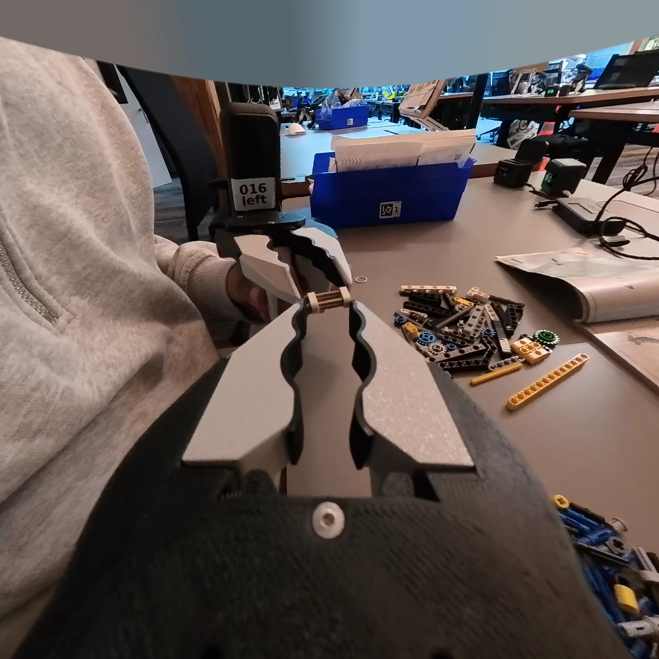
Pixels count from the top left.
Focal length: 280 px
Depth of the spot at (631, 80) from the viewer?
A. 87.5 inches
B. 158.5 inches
A
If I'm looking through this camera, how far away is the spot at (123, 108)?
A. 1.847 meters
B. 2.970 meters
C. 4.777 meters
B
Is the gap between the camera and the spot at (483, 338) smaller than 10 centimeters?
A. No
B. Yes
A
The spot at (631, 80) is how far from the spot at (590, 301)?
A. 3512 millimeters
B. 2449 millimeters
A
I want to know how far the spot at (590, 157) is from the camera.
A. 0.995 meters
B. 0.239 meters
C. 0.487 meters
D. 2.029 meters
D
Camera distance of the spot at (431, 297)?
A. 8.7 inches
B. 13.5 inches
B
